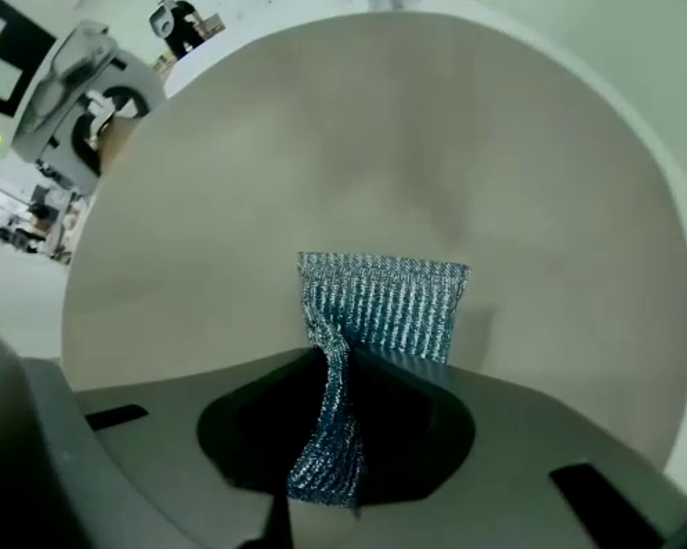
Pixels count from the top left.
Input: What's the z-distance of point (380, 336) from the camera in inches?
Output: Approximately 4.3 inches.
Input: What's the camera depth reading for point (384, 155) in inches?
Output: About 4.1 inches.
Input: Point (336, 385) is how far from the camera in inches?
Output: Approximately 3.9 inches.
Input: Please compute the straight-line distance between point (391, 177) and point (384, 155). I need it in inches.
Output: Close to 0.5 inches.
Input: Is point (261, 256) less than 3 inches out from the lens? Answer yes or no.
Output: no
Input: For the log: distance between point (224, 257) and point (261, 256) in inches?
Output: ~1.1 inches
